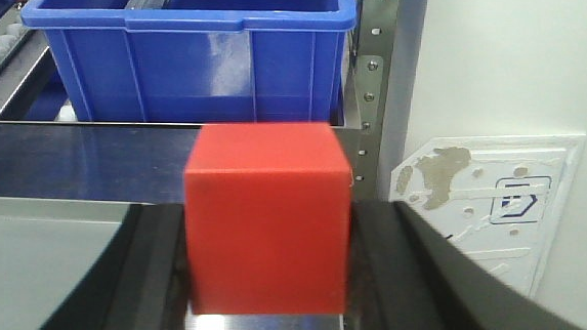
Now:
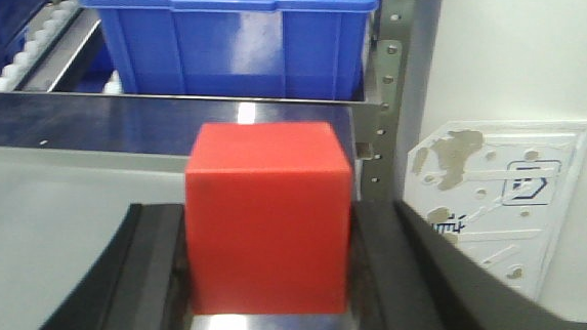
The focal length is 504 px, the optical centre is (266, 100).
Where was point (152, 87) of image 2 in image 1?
[110, 113]
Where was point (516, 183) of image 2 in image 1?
[505, 201]
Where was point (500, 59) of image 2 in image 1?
[487, 73]
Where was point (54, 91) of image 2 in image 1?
[1, 119]
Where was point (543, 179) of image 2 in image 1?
[533, 196]
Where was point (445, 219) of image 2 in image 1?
hidden
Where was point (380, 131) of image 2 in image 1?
[361, 152]
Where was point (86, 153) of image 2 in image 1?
[25, 198]
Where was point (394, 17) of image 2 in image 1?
[375, 32]
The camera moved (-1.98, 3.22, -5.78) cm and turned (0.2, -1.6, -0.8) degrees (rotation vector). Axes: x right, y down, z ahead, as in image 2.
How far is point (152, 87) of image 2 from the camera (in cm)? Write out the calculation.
Same point in image 1: (110, 113)
Lens distortion: small
Corrected for the turn = (110, 113) rotated by (-0.2, 1.6, 0.8) degrees = (125, 113)
Shift in x = 125 - 152 = -27 px
Pixels from centre = 125 - 266 = -141 px
Depth = (focal length * move right - pixels from centre * move ahead) / shift = (504 * (-1.98) - (-141) * (-5.78)) / (-27) = (-997.92 - 814.98) / (-27) = -1812.9 / (-27) = 67.1 cm
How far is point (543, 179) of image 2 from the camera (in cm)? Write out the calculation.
Same point in image 1: (533, 196)
Lens distortion: small
Corrected for the turn = (533, 196) rotated by (-0.2, 1.6, 0.8) degrees = (550, 203)
Shift in y = 203 - 179 = 24 px
Pixels from centre = 203 - 100 = 103 px
Depth = (focal length * move down - pixels from centre * move ahead) / shift = (504 * 3.22 - 103 * (-5.78)) / 24 = (1622.88 - (-595.34)) / 24 = 2218.22 / 24 = 92.4 cm
